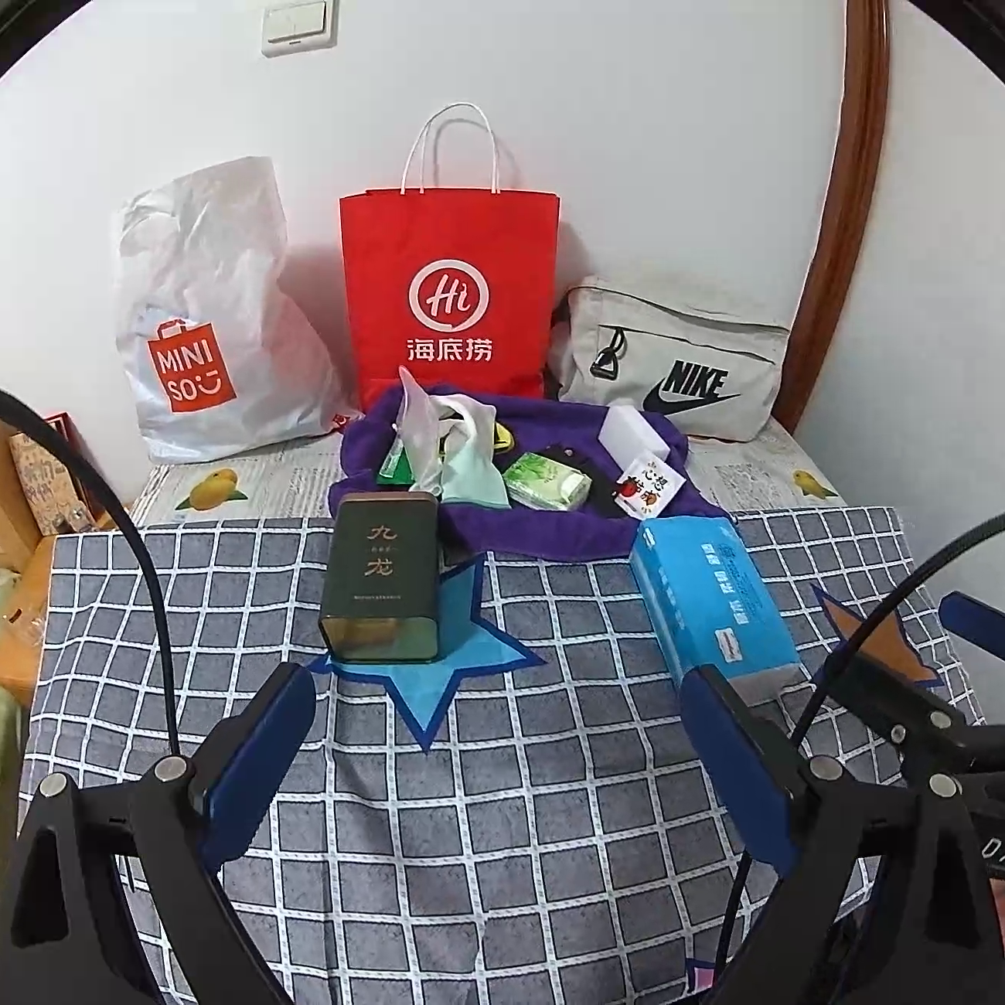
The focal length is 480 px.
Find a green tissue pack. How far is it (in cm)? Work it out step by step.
Pixel: (546, 482)
Endpoints: (505, 470), (586, 500)
Apparent span = sqrt((586 - 505)**2 + (500 - 470)**2) = 86 px
True span ~ 8.2 cm
Depth = focal length * true span / apparent span = 480 * 8.2 / 86 = 45.8 cm
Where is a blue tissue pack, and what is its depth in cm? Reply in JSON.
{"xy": [711, 596], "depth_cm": 32.4}
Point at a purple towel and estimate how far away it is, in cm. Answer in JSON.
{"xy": [545, 534], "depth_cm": 39.9}
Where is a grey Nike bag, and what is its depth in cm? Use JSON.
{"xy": [676, 368], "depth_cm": 52.7}
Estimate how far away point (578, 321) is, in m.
0.530
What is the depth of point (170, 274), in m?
0.311
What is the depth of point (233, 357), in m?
0.387
